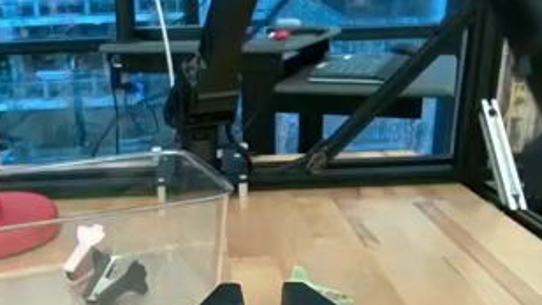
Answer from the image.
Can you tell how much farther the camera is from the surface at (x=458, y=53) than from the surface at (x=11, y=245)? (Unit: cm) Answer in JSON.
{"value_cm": 41.1}

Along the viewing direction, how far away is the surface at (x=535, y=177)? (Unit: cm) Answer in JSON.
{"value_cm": 28.1}

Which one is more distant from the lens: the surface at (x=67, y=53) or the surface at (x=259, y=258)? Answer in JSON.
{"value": "surface at (x=67, y=53)"}

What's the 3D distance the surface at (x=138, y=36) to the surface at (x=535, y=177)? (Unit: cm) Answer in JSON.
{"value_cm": 125.8}

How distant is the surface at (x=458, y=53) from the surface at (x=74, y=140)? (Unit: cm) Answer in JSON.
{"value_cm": 297.8}

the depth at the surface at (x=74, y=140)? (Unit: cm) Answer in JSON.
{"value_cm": 339.5}

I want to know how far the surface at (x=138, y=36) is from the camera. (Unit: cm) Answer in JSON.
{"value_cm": 141.5}

